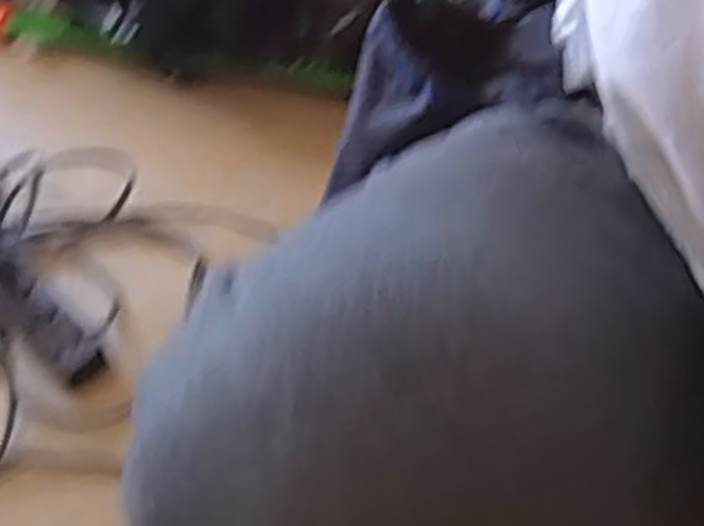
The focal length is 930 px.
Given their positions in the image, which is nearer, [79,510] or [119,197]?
[79,510]

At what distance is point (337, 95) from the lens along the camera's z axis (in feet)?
2.826

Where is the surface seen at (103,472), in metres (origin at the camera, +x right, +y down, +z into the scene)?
(-0.167, 0.140, 0.624)

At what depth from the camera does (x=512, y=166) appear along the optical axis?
384mm

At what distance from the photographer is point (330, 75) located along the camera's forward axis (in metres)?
0.863

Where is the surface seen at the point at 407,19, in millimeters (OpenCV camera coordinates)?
(29, -127, 477)

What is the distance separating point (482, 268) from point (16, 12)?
780 millimetres

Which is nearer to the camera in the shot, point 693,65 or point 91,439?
point 693,65

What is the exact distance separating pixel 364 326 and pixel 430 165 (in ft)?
0.468

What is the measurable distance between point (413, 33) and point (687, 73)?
0.261m

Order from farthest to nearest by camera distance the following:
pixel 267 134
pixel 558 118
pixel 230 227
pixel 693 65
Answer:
pixel 267 134, pixel 230 227, pixel 558 118, pixel 693 65

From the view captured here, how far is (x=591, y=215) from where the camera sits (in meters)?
0.368

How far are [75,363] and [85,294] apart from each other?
63 millimetres

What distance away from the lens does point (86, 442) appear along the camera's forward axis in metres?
0.636

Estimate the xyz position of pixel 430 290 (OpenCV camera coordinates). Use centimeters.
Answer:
(2.3, 0.8, 27.5)

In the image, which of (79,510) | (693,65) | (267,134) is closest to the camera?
(693,65)

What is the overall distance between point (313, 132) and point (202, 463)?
621 mm

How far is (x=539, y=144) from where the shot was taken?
1.319ft

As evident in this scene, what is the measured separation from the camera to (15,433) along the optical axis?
644 millimetres

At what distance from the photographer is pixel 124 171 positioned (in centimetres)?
78.7

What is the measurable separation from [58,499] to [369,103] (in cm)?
33.9

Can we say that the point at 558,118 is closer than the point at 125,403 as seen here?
Yes

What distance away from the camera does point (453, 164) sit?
15.05 inches
